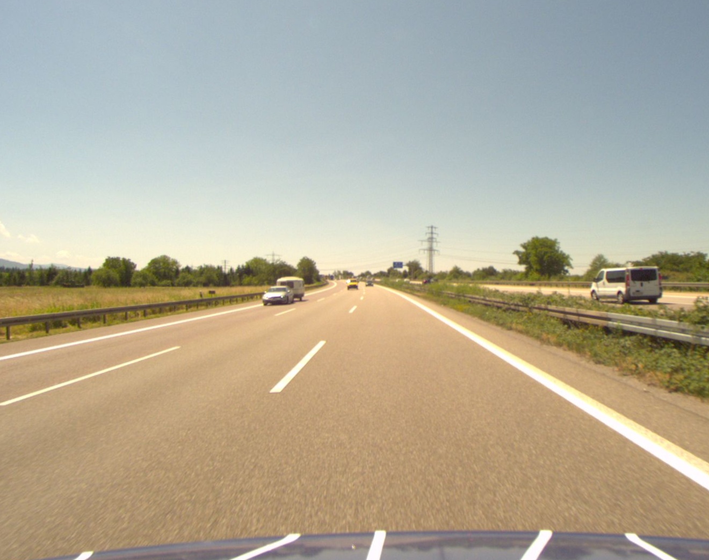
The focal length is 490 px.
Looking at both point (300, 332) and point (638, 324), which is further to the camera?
point (300, 332)

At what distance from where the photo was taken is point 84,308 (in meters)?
25.3

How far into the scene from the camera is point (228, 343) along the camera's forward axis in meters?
14.3

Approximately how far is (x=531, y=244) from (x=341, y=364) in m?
73.8

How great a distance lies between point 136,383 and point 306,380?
3118mm

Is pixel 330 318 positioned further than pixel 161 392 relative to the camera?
Yes

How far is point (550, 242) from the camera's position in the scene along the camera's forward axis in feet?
241

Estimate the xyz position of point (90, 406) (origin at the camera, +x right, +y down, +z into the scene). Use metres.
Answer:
(-3.82, 1.85, 7.35)

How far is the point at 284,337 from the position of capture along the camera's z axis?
15286 mm

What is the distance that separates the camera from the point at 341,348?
12013 mm

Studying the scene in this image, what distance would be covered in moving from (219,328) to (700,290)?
68.6 feet

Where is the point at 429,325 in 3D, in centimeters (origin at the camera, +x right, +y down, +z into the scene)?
(268, 158, 1675)

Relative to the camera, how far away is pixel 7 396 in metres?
8.34

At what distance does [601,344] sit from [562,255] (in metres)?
66.8

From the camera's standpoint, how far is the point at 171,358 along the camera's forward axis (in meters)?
11.9

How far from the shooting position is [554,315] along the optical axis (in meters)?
13.3

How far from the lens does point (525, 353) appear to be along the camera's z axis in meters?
10.2

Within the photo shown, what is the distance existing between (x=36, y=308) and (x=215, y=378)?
60.7 ft

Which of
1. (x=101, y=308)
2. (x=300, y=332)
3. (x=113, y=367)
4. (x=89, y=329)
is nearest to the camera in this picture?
(x=113, y=367)

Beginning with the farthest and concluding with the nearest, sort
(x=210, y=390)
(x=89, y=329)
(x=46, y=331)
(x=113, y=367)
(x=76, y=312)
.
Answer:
(x=76, y=312)
(x=89, y=329)
(x=46, y=331)
(x=113, y=367)
(x=210, y=390)

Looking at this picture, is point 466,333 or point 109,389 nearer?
point 109,389

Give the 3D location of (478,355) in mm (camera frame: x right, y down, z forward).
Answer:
(2651, 1585, 10104)

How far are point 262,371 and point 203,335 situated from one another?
8006 millimetres
